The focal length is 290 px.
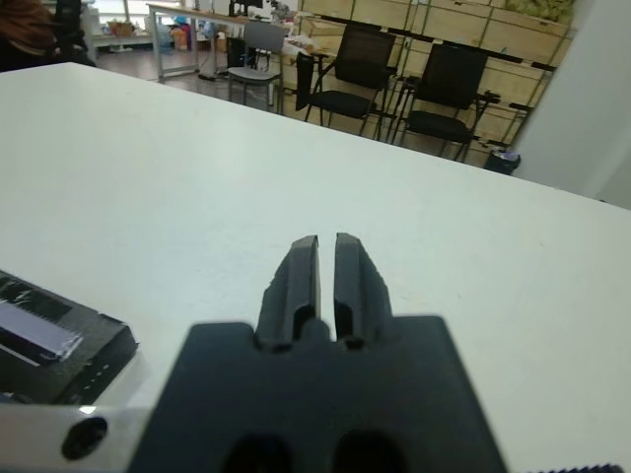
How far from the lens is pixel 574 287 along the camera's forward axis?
1.046 ft

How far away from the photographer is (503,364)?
22.0 centimetres

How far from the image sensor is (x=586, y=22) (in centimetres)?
200.6

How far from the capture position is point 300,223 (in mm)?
327

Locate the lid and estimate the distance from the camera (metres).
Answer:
(39, 329), 0.157 metres

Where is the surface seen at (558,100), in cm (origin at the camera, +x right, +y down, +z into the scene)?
(182.5, -120.0, 225.2)

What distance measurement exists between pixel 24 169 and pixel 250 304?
327 millimetres

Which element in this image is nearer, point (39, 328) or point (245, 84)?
point (39, 328)

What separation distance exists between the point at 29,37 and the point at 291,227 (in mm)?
2427

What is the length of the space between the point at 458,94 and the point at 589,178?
1.194 meters

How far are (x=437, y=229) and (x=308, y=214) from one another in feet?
0.534

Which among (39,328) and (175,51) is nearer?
(39,328)

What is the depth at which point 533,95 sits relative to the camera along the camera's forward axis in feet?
7.847

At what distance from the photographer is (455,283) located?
0.287 m

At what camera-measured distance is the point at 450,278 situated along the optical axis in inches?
11.49

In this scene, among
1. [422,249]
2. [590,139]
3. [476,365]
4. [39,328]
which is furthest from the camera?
[590,139]

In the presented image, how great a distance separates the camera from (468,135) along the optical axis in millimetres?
2185

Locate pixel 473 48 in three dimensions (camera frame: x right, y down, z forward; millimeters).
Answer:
(1219, -1681, 2382)
